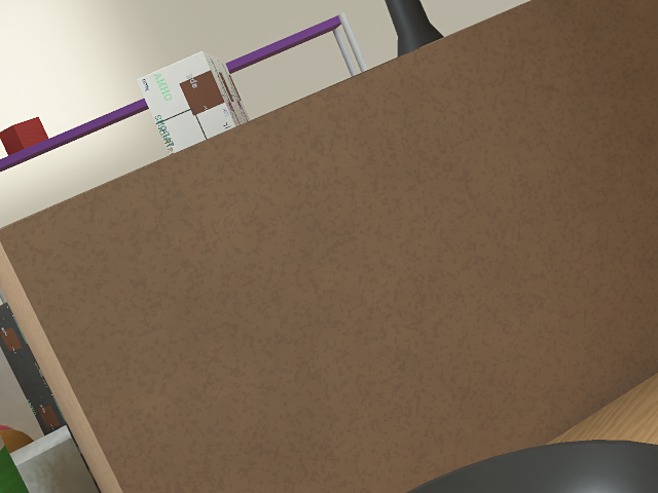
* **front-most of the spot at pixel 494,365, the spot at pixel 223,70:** The spot at pixel 494,365.
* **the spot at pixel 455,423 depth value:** 0.490 metres.
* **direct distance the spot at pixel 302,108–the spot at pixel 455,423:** 0.179 metres.
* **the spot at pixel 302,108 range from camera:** 0.459 metres.
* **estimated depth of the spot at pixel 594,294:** 0.522 metres.
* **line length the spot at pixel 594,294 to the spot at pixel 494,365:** 0.074 metres.
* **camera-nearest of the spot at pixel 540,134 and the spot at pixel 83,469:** The spot at pixel 540,134.
